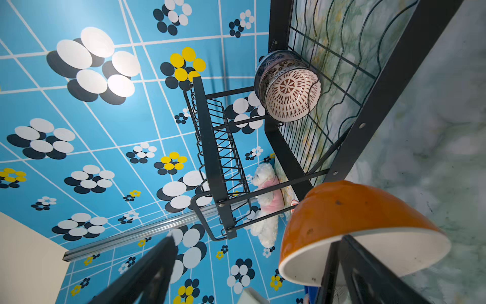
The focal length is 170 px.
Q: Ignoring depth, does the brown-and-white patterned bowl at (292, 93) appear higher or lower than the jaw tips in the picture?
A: Higher.
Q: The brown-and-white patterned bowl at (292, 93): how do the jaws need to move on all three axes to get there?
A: 8.0 cm to the right, then 2.8 cm up, then 29.7 cm forward.
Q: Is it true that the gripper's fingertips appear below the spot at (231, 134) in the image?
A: Yes.
